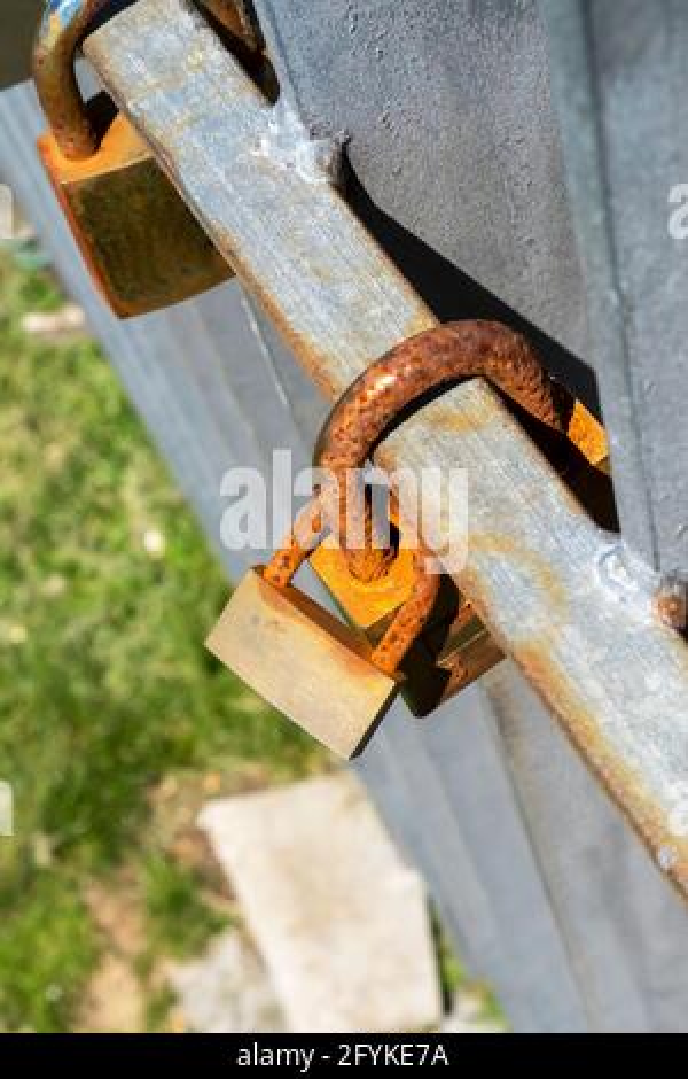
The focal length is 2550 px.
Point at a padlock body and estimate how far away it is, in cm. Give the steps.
Location: (131, 223)
Opposite edges: (49, 132), (184, 299)
Span in pixels = √((184 − 49)² + (299 − 132)²) = 215 px
Physical span ≈ 4.4 cm
Depth = focal length × physical span / span in pixels = 2550 × 4.4 / 215 = 52.2 cm
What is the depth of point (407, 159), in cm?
47.8
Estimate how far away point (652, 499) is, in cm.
40.4
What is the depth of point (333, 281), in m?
0.431
